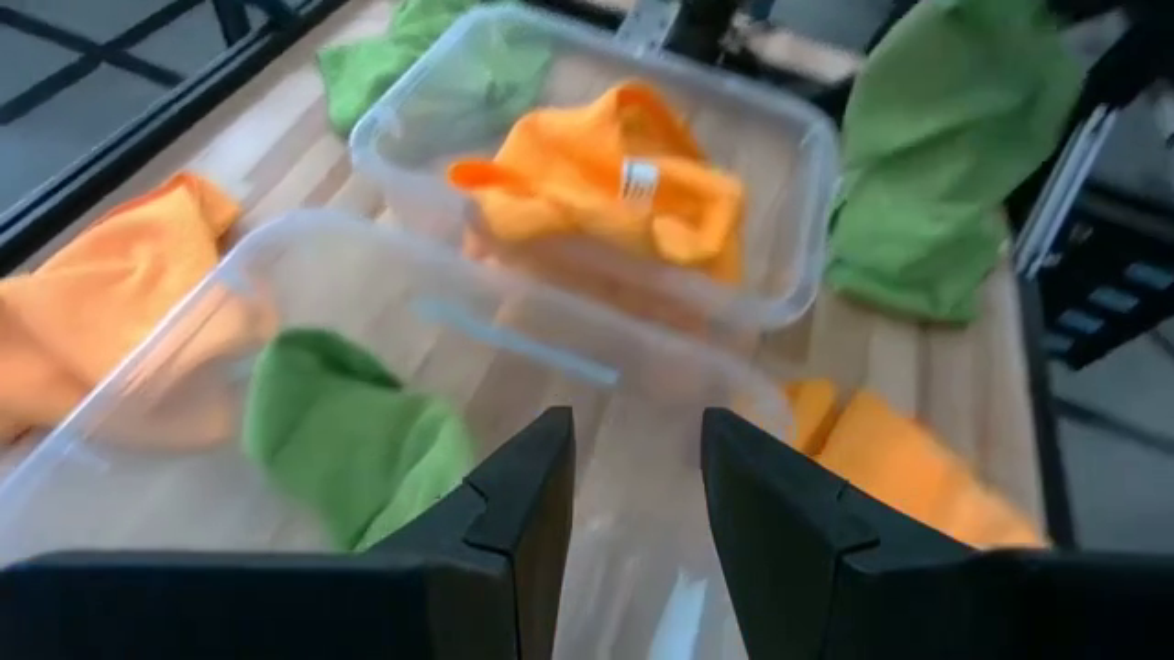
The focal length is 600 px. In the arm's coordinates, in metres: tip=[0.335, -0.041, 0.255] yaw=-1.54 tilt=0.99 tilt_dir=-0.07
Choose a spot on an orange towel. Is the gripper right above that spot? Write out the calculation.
Orange towel: pixel (600, 173)
Spot straight below the gripper: (537, 654)
Gap right in the image ≈ 0.013 m
Gap up in the image ≈ 0.228 m
Image right, in the arm's axes = (cos(yaw), sin(yaw)) = (cos(-1.54), sin(-1.54)) = (0.031, -1.000)
Image up, in the arm's axes = (-sin(yaw), cos(yaw)) = (1.000, 0.031)
Move = gap right · image right + gap up · image up = 0.013 · (0.031, -1.000) + 0.228 · (1.000, 0.031) = (0.228, -0.006) m
Target = tip + move = (0.335, -0.041) + (0.228, -0.006) = (0.563, -0.047) m
Distance to move = √(0.228² + (-0.006)²) = 0.228 m
Lined up (within 0.02 m)? 0.228 ≥ 0.02, so no
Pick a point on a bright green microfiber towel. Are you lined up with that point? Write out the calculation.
Bright green microfiber towel: pixel (360, 446)
Spot straight below the gripper: (537, 654)
Gap right in the image ≈ -0.098 m
Gap up in the image ≈ 0.079 m
Image right, in the arm's axes = (cos(yaw), sin(yaw)) = (cos(-1.54), sin(-1.54)) = (0.031, -1.000)
Image up, in the arm's axes = (-sin(yaw), cos(yaw)) = (1.000, 0.031)
Move = gap right · image right + gap up · image up = -0.098 · (0.031, -1.000) + 0.079 · (1.000, 0.031) = (0.076, 0.100) m
Target = tip + move = (0.335, -0.041) + (0.076, 0.100) = (0.411, 0.059) m
Distance to move = √(0.076² + 0.100²) = 0.126 m
Lined up (within 0.02 m)? 0.126 ≥ 0.02, so no
